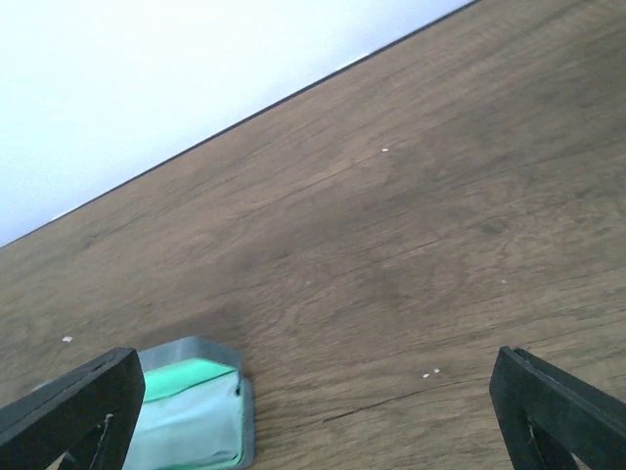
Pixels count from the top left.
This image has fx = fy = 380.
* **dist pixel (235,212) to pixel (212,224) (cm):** 3.1
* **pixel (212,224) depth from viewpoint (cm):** 44.8
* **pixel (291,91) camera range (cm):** 54.2
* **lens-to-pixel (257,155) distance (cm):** 48.4
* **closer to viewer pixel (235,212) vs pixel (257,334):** pixel (257,334)
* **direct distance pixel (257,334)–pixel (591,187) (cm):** 29.5
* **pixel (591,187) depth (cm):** 28.7
